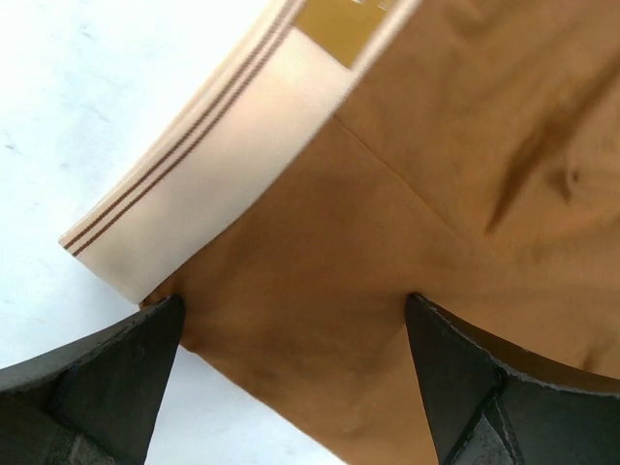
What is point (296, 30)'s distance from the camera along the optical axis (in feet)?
0.397

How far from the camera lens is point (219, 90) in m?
0.126

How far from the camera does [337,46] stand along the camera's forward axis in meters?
0.123

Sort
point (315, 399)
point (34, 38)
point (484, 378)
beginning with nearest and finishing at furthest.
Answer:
point (484, 378) → point (34, 38) → point (315, 399)

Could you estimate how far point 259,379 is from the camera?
16.2 cm

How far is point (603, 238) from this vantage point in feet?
0.497

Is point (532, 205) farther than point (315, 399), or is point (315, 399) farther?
point (315, 399)

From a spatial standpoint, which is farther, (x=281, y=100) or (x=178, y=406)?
(x=178, y=406)

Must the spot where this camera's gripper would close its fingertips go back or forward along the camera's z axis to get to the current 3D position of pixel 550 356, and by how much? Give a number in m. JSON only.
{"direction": "forward", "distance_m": 0.019}

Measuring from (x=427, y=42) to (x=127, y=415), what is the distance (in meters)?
0.145

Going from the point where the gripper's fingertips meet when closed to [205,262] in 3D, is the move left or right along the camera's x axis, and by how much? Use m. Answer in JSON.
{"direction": "left", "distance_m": 0.034}

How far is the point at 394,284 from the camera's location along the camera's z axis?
151mm

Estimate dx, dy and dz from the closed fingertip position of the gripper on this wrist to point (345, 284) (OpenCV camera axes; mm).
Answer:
(20, -5, 1)

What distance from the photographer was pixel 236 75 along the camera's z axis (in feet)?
0.408

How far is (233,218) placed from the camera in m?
0.139

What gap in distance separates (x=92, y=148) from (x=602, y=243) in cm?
19.9

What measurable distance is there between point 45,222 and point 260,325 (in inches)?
3.47

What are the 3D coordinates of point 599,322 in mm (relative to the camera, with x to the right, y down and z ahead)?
(124, 38, 164)

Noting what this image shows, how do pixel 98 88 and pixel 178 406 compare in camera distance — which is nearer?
pixel 98 88

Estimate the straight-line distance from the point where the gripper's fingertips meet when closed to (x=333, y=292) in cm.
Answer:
1.5

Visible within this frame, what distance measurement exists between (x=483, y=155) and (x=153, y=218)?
0.124 m

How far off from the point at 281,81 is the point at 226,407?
0.138 metres

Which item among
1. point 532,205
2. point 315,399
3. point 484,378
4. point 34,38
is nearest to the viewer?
point 484,378

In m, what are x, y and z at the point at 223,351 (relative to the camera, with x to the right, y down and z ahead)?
(-0.039, 0.048, 0.156)

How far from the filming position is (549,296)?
0.158 meters

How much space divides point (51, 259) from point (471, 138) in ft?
0.535

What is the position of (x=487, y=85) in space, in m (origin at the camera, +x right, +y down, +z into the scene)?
(0.060, -0.053, 0.132)
